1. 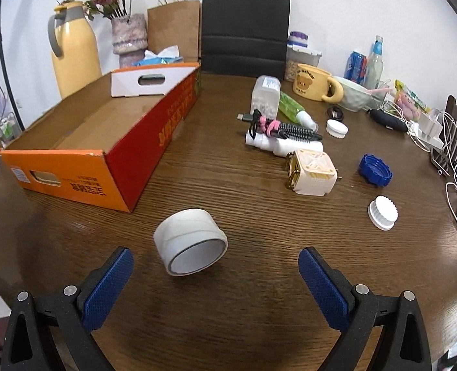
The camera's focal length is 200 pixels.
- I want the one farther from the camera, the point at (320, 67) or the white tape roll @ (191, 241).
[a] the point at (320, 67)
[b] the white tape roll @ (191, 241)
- a
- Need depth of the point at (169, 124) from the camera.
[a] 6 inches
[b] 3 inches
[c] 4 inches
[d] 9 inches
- d
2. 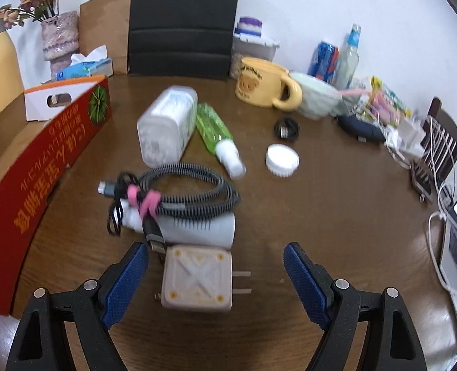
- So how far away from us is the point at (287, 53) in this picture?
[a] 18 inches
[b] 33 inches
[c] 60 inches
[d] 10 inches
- a
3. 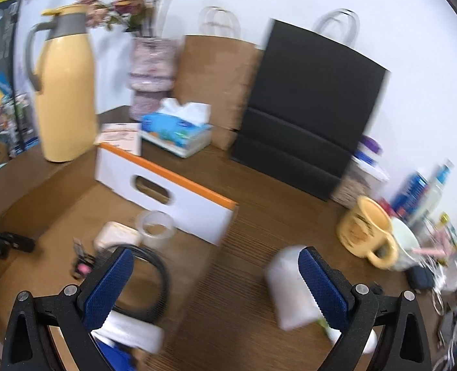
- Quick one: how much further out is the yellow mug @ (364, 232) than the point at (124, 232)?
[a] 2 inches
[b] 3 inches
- b
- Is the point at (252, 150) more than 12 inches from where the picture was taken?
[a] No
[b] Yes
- b
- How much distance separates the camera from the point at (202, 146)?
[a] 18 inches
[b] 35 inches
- a
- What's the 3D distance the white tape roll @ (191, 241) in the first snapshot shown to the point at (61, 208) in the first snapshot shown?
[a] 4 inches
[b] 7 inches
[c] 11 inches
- b
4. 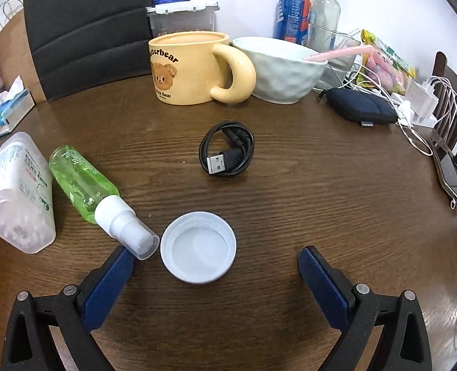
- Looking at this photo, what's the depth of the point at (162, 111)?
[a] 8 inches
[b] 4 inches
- a
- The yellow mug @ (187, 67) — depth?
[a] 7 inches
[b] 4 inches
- a
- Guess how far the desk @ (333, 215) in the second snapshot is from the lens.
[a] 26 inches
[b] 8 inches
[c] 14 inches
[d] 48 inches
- b
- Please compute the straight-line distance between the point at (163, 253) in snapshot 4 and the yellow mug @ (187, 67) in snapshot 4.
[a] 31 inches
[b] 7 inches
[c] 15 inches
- b
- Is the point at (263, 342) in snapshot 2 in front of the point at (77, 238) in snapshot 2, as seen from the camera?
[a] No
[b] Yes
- b
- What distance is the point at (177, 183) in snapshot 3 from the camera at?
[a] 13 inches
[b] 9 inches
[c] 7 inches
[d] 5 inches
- b
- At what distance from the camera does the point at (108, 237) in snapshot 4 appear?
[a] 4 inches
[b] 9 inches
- a
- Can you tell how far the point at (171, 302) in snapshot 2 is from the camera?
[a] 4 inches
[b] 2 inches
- a
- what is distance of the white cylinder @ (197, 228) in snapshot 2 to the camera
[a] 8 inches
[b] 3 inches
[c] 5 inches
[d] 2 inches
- c
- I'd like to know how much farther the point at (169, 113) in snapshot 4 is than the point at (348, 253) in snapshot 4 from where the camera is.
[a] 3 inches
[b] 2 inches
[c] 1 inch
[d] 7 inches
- a
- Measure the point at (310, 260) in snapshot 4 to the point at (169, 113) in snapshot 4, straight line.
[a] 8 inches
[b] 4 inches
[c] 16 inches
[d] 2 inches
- a
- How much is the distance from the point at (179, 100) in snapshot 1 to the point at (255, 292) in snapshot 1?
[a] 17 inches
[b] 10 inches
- b
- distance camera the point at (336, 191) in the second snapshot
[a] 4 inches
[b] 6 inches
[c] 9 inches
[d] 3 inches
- c
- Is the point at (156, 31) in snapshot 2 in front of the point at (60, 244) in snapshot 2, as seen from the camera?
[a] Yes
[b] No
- b
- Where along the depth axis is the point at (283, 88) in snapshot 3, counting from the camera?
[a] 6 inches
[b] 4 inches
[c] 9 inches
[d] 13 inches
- d
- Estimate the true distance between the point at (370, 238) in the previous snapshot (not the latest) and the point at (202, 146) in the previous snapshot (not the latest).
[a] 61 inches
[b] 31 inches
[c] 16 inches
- c
